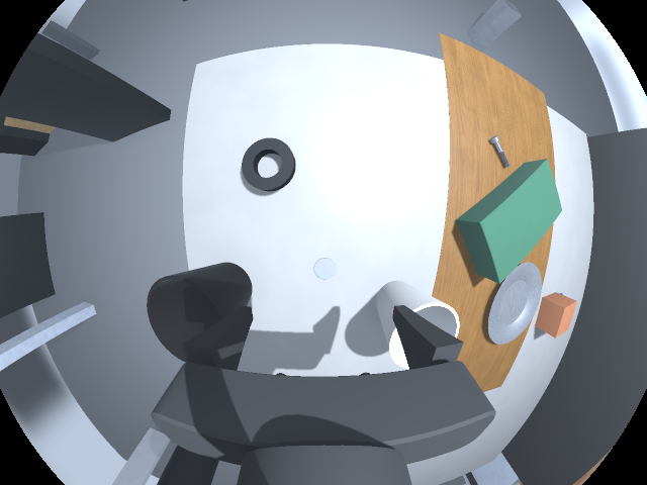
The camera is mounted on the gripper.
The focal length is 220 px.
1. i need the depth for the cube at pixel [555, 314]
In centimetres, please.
23.4 cm, roughly.
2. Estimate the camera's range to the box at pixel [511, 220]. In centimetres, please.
The box at pixel [511, 220] sits about 20.0 cm away.
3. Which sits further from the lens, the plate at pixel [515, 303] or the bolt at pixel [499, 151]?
The plate is more distant.
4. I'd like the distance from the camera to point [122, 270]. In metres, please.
It's 0.909 m away.
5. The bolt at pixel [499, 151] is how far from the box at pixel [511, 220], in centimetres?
About 11.4 cm.
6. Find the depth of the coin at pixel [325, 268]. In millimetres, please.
Close to 257 mm.
